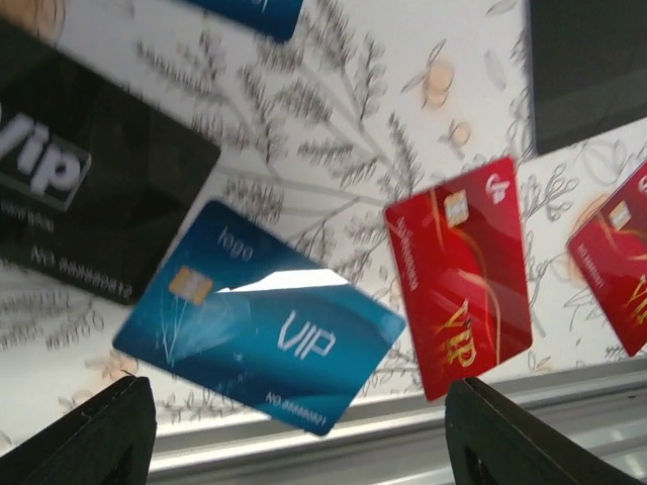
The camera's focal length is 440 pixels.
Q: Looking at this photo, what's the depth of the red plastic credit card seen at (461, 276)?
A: Approximately 165 millimetres
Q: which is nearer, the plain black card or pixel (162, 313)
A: Pixel (162, 313)
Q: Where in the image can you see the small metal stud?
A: Not in the image
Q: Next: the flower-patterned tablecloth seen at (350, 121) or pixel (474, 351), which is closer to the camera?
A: The flower-patterned tablecloth seen at (350, 121)
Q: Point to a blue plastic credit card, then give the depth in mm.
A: (263, 321), 139 millimetres
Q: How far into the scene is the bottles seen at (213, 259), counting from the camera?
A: Not found
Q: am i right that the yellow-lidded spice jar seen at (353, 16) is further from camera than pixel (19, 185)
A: Not in frame
